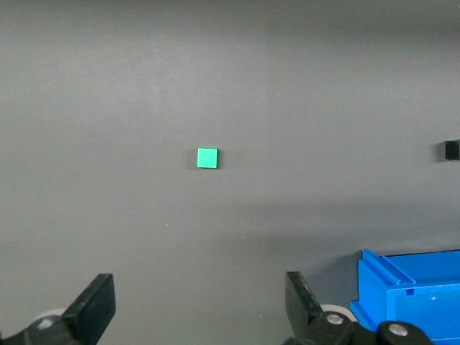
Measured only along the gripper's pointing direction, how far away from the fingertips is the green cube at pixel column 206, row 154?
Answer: 40.0 centimetres
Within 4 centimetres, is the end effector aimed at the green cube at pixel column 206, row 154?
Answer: No
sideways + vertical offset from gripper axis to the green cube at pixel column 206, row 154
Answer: Left by 1.6 centimetres, then up by 7.7 centimetres
